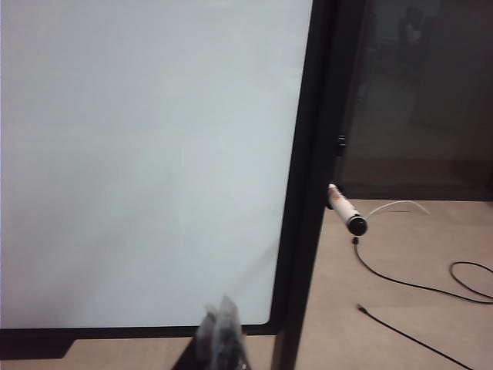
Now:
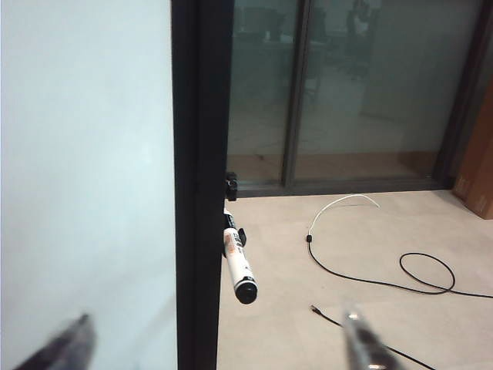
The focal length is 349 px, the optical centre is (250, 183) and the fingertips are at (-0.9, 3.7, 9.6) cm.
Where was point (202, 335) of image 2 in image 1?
[296, 279]
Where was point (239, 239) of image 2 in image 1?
[341, 192]
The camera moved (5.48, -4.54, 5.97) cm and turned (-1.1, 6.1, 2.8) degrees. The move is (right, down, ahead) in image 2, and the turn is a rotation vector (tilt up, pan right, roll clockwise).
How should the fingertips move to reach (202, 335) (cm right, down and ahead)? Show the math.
Same point in image 1: (296, 279)
Lens distortion: small
Corrected for the turn = (296, 279) rotated by (1.1, -6.1, -2.8) degrees = (263, 270)
Shift in y = 270 - 335 = -65 px
Pixels from centre = 270 - 183 = 87 px
Depth = (focal length * move down - pixels from centre * move ahead) / shift = (349 * (-4.54) - 87 * 5.97) / (-65) = (-1584.46 - 519.39) / (-65) = -2103.85 / (-65) = 32.4 cm
Right of the camera ~ -4.4 cm
Down from the camera ~ 13.9 cm
Offset = (right, down, depth) - fingertips = (-4.4, 13.9, 32.4) - (-0.9, 3.7, 9.6) = (-3.5, 10.2, 22.8) cm
Between the fingers? no
